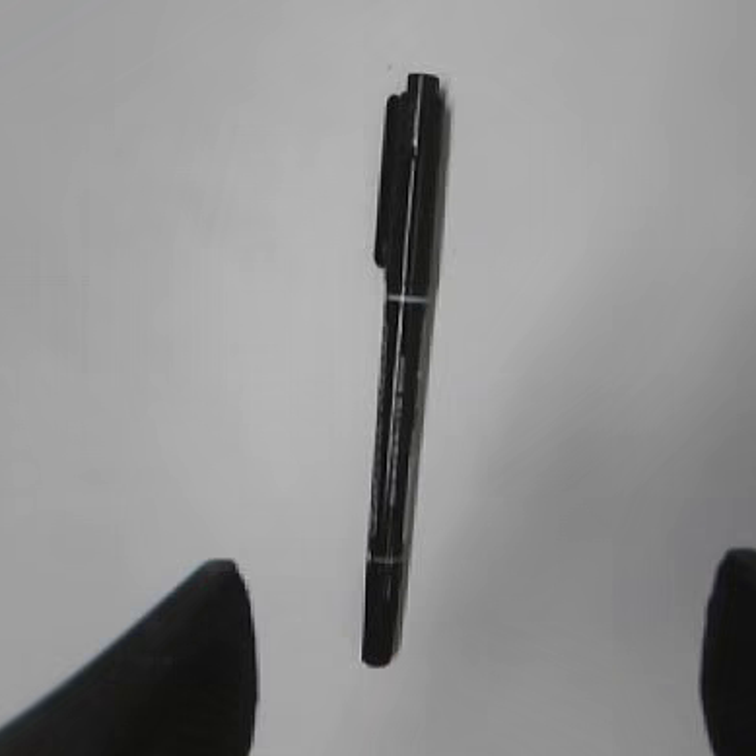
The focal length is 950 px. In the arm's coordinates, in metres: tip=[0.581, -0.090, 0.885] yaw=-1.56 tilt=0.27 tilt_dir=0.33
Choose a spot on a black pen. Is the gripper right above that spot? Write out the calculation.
Black pen: pixel (416, 111)
Where the gripper would land: (512, 458)
Error right in the picture ≈ -0.021 m
Error up in the picture ≈ 0.078 m
Picture right, in the arm's axes = (cos(yaw), sin(yaw)) = (cos(-1.56), sin(-1.56)) = (0.011, -1.000)
Picture up, in the arm's axes = (-sin(yaw), cos(yaw)) = (1.000, 0.011)
Move = error right × picture right + error up × picture up = -0.021 × (0.011, -1.000) + 0.078 × (1.000, 0.011) = (0.078, 0.022) m
Goal = tip + move = (0.581, -0.090) + (0.078, 0.022) = (0.659, -0.068) m
Distance to move = √(0.078² + 0.022²) = 0.081 m
Lined up (within 0.02 m)? 0.081 ≥ 0.02, so no
